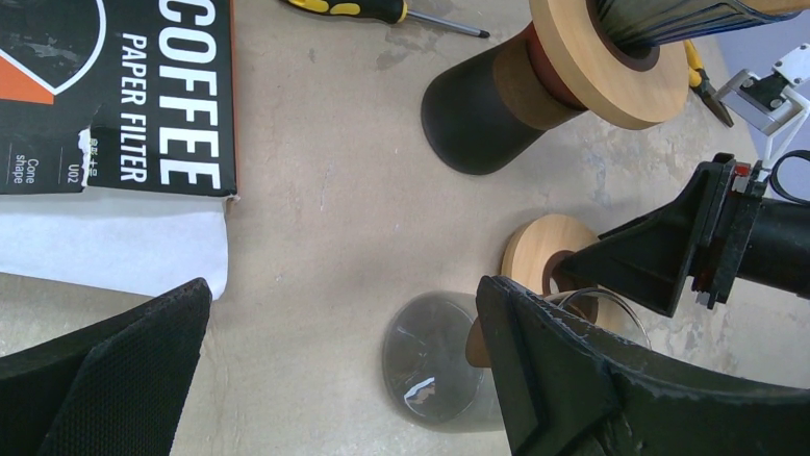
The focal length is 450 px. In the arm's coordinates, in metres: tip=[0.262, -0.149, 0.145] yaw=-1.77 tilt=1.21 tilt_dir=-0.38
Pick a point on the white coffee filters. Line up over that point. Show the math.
White coffee filters: at (83, 243)
Going straight down, the gripper lands at: (263, 318)
Offset right in the picture ≈ -0.091 m
Offset up in the picture ≈ 0.025 m
Picture right, in the arm's axes = (cos(yaw), sin(yaw)) = (cos(-1.77), sin(-1.77)) = (-0.198, -0.980)
Picture up, in the arm's axes = (-sin(yaw), cos(yaw)) = (0.980, -0.198)
Move = offset right × picture right + offset up × picture up = -0.091 × (-0.198, -0.980) + 0.025 × (0.980, -0.198) = (0.043, 0.084) m
Goal = tip + move = (0.262, -0.149) + (0.043, 0.084) = (0.305, -0.065) m
Distance to move = √(0.043² + 0.084²) = 0.094 m
Lined up already (within 0.02 m)? 0.094 ≥ 0.02, so no
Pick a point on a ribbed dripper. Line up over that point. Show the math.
Ribbed dripper: at (656, 3)
Going straight down, the gripper lands at: (263, 318)
Offset right in the picture ≈ 0.129 m
Offset up in the picture ≈ 0.131 m
Picture right, in the arm's axes = (cos(yaw), sin(yaw)) = (cos(-1.77), sin(-1.77)) = (-0.198, -0.980)
Picture up, in the arm's axes = (-sin(yaw), cos(yaw)) = (0.980, -0.198)
Move = offset right × picture right + offset up × picture up = 0.129 × (-0.198, -0.980) + 0.131 × (0.980, -0.198) = (0.103, -0.152) m
Goal = tip + move = (0.262, -0.149) + (0.103, -0.152) = (0.365, -0.301) m
Distance to move = √(0.103² + (-0.152)²) = 0.184 m
Lined up already (within 0.02 m)? 0.184 ≥ 0.02, so no
